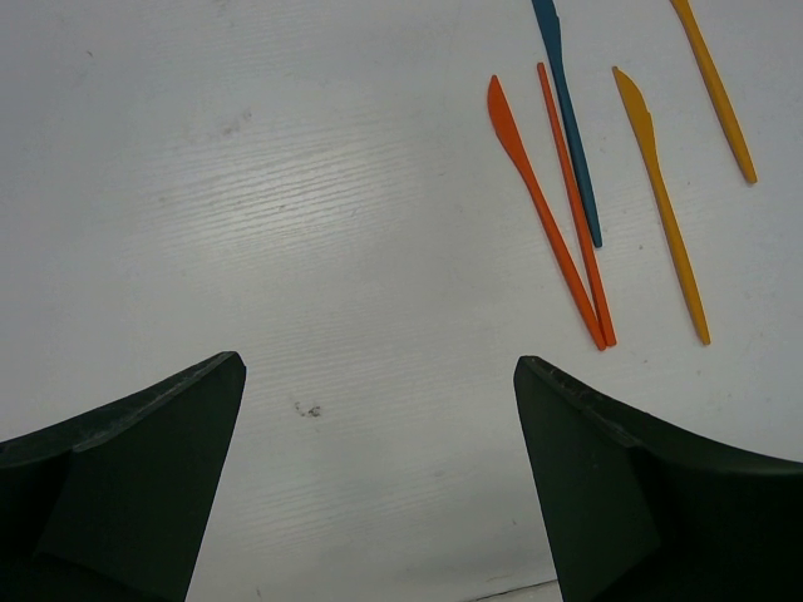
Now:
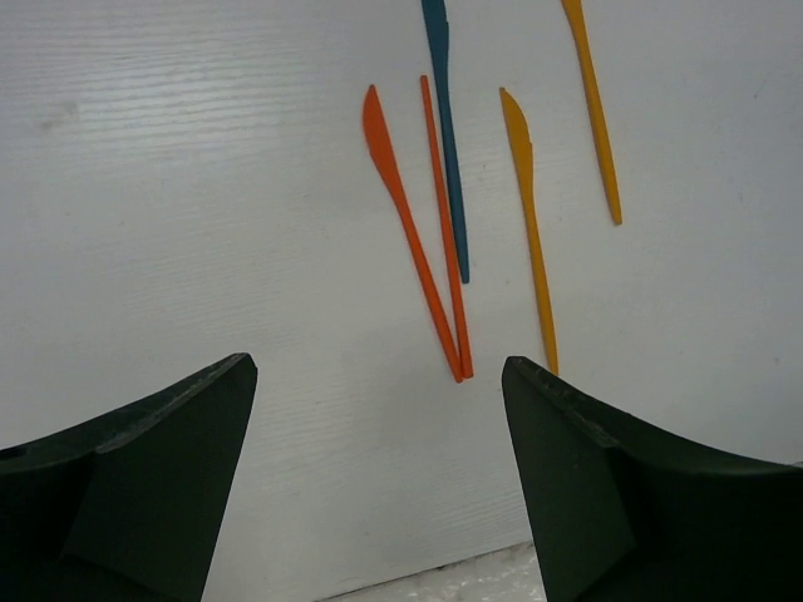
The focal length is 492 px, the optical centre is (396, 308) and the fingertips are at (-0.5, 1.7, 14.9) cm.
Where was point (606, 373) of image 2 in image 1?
[766, 340]
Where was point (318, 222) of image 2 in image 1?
[452, 198]
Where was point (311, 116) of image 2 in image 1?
[442, 106]
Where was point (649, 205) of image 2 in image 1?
[785, 162]
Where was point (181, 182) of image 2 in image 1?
[332, 169]
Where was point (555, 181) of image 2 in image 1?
[678, 147]
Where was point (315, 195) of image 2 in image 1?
[448, 173]
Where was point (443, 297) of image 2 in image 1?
[577, 264]
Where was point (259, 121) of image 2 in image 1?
[397, 113]
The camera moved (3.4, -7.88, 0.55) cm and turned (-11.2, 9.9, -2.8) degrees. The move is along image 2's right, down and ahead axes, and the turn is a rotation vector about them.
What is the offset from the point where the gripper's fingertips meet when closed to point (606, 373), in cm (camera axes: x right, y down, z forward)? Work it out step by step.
Match in image 1: (766, 340)
Lens distortion: small
With the camera's turn undone = (766, 340) rotated by (11.2, -9.9, 2.8) degrees = (648, 259)
Shift in y = 259 - 373 = -114 px
Pixels from centre = 259 - 308 = -49 px
Depth = (focal length * move down - pixels from centre * move ahead) / shift = (492 * (-7.88) - (-49) * 0.55) / (-114) = (-3876.96 - (-26.95)) / (-114) = -3850.01 / (-114) = 33.8 cm
Right of the camera: about 14.6 cm
Down from the camera: about 4.5 cm
From the fingertips = (right, down, depth) - fingertips = (14.6, 4.5, 33.8) - (-0.5, 1.7, 14.9) = (15.1, 2.8, 18.9) cm
Would the fingertips close on that exact spot? no
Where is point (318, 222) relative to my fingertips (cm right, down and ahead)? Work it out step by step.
Match in image 1: (452, 198)
Lens distortion: small
With the camera's turn undone = (452, 198) rotated by (11.2, -9.9, 2.8) degrees = (375, 93)
Shift in y = 93 - 222 = -129 px
Pixels from centre = 93 - 308 = -215 px
Depth = (focal length * move down - pixels from centre * move ahead) / shift = (492 * (-7.88) - (-215) * 0.55) / (-129) = (-3876.96 - (-118.25)) / (-129) = -3758.71 / (-129) = 29.1 cm
Right of the camera = (x - centre x) * depth / focal length = (318 - 396) * 29.1 / 492 = -4.6 cm
Down from the camera = (y - centre y) * depth / focal length = (222 - 308) * 29.1 / 492 = -5.1 cm
From the fingertips = (right, down, depth) - fingertips = (-4.6, -5.1, 29.1) - (-0.5, 1.7, 14.9) = (-4.1, -6.8, 14.2) cm
Would the fingertips close on that exact spot? no
